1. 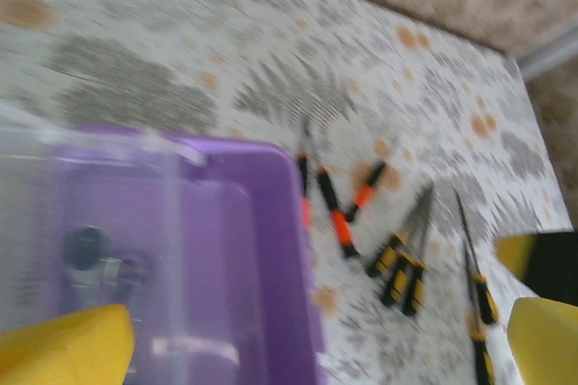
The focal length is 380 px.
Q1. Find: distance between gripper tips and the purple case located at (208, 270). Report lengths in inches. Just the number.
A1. 9

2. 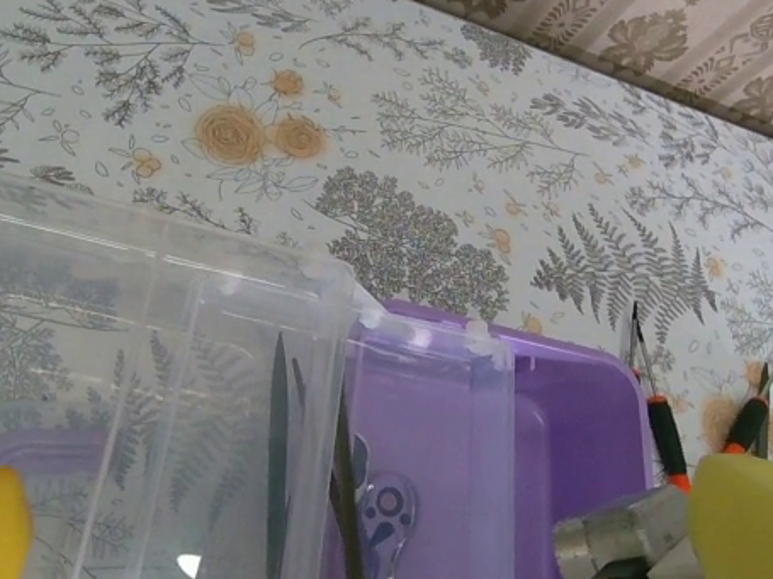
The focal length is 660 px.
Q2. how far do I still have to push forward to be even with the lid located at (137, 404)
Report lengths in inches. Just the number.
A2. 7

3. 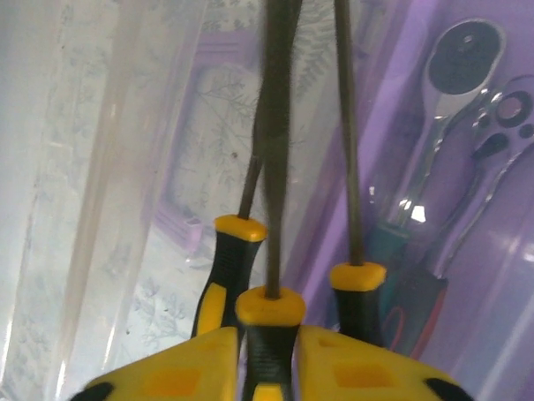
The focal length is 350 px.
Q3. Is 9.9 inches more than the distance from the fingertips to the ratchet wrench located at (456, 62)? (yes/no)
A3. yes

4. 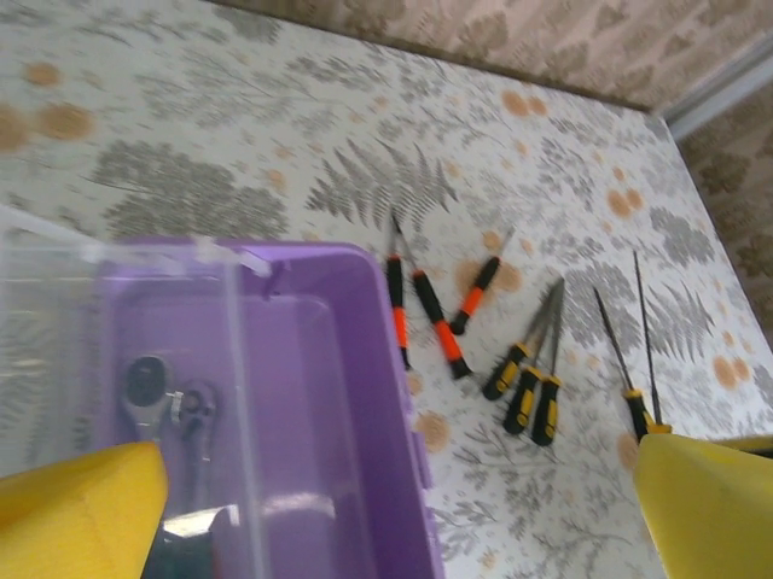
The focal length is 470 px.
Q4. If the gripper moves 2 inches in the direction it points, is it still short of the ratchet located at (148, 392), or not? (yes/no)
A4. yes

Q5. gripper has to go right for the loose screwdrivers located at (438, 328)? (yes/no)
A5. yes

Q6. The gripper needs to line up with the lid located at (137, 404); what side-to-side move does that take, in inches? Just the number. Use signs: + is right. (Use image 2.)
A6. -4

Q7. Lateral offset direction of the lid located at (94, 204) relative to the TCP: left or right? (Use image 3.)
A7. left

